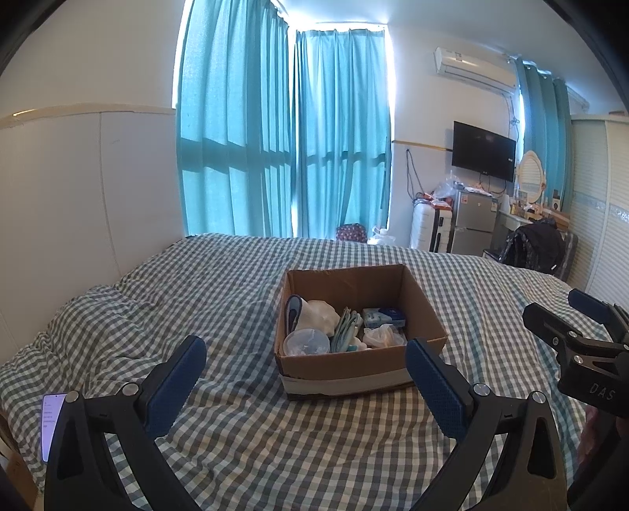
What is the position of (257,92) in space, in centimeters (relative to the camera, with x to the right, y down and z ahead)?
(-30.5, -112.6, 122.2)

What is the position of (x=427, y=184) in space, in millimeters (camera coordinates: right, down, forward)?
(1129, -788, 1942)

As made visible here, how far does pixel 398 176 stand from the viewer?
2.008 meters

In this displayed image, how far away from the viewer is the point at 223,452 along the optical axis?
0.218m

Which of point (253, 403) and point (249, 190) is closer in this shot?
point (253, 403)

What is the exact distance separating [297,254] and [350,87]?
2130 millimetres

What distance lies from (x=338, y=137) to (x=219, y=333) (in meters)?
2.229

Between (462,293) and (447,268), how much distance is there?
10.6 centimetres

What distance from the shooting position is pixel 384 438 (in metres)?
0.245

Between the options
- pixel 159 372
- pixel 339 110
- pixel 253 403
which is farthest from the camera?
pixel 339 110

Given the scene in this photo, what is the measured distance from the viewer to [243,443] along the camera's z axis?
0.754 feet

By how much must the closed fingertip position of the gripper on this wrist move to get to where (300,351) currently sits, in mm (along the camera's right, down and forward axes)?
(-6, 71, 169)

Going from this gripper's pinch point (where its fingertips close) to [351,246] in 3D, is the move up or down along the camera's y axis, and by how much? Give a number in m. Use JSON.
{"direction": "up", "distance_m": 0.101}

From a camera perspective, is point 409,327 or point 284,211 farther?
point 284,211

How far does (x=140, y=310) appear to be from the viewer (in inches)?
17.50

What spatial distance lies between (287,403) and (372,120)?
238.1cm

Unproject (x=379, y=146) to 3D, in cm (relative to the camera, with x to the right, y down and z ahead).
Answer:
(70.3, -117.5, 202.9)

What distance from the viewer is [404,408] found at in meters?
0.283

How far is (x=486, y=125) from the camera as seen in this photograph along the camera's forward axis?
1503 mm

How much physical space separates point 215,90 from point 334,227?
5.906 feet

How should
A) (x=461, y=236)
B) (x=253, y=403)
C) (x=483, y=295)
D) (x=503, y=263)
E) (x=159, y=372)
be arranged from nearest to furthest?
(x=159, y=372)
(x=253, y=403)
(x=483, y=295)
(x=503, y=263)
(x=461, y=236)

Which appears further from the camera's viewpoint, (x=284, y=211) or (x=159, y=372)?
(x=284, y=211)

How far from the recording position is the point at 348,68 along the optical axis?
173.1 cm

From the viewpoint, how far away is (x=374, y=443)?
240 millimetres

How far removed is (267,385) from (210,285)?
12.26 inches

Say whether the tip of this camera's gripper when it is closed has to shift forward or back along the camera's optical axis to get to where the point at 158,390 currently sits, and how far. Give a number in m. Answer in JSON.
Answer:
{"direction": "back", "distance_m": 0.066}

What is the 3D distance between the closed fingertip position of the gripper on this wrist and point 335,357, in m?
0.145
